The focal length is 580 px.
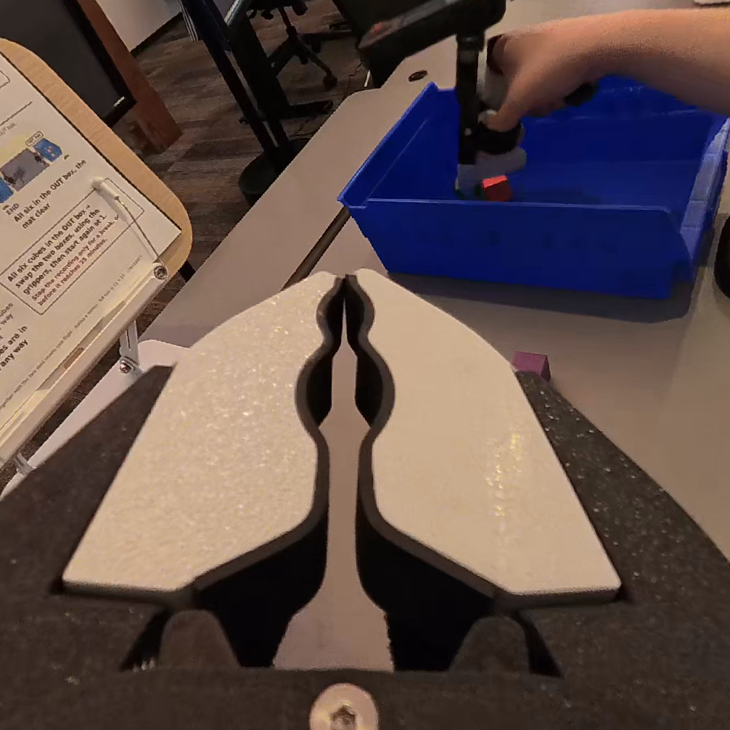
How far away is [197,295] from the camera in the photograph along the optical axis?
0.70 metres

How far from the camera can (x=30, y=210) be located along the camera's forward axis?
43.5 cm

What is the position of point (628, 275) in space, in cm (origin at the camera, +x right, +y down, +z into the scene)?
(20.2, -7.3, 45.3)

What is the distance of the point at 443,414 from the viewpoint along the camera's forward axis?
0.09 meters

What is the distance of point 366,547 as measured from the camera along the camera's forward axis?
0.08 meters

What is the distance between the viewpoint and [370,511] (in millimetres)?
74

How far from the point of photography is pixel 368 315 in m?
0.11

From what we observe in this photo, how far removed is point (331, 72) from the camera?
109.16 inches

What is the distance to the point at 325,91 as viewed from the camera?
109.93 inches

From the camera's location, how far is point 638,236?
0.41m
